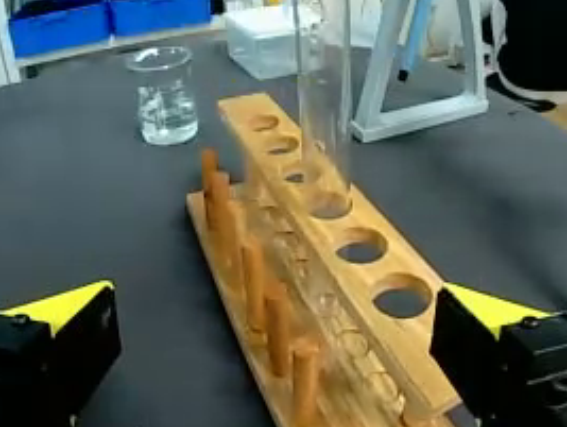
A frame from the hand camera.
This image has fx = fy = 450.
The 3D distance between the spot at (338, 11) and the spot at (139, 357) comes to 0.20 metres.
Of the spot at (485, 107) and the spot at (217, 194), the one farther from the camera is the spot at (485, 107).
Subtracting the depth of the spot at (139, 357) from that of the spot at (166, 24) gives 1.39 metres.
